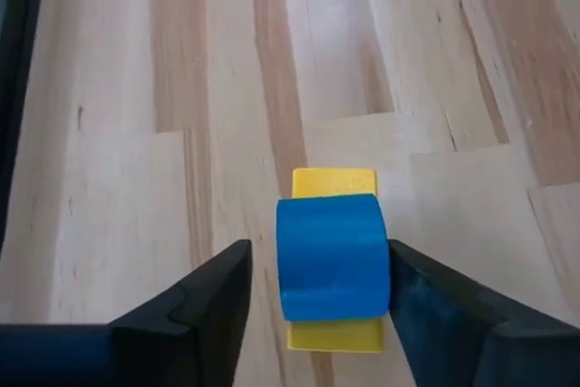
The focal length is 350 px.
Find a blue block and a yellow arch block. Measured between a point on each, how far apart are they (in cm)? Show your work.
Blue block: at (332, 258), depth ≈ 8.6 cm
Yellow arch block: at (335, 180), depth ≈ 11.1 cm
Difference across the image ≈ 2.1 cm
Depth difference = 11.1 − 8.6 = 2.5 cm
Total distance = √(difference across the image² + depth difference²) = √(2.1² + 2.5²) = 3.3 cm
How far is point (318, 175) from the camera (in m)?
0.112
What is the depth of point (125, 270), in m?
0.139
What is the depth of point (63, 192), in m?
0.150
